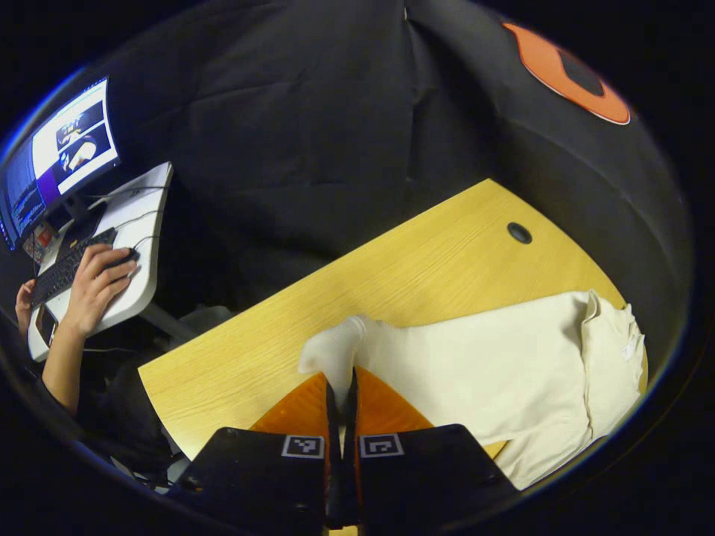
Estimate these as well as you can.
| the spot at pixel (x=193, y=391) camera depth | 175 millimetres |
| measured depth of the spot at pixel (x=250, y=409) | 175 millimetres |
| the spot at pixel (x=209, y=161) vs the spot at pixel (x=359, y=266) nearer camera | the spot at pixel (x=359, y=266) |
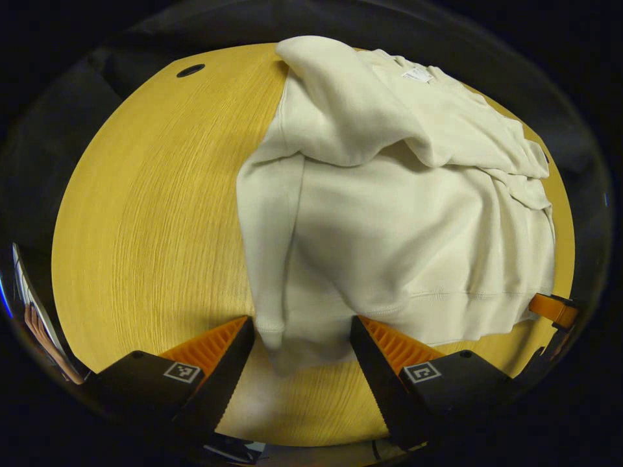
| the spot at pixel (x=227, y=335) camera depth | 114 millimetres |
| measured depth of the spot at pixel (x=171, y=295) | 146 millimetres |
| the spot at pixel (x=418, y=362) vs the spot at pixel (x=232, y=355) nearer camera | the spot at pixel (x=418, y=362) |
